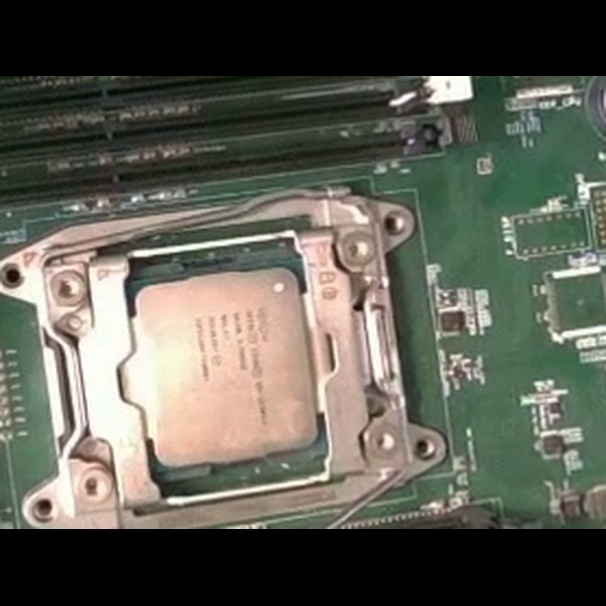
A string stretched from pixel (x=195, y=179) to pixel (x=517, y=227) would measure 8.3 cm.
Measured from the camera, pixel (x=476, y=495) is 22.5 cm away.
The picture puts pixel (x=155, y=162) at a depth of 20.3 cm.
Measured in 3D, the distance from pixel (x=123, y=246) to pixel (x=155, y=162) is 2.2 cm.
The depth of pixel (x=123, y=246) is 20.1 cm.
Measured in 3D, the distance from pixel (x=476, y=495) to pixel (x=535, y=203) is 7.5 cm.
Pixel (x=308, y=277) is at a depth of 20.6 cm.
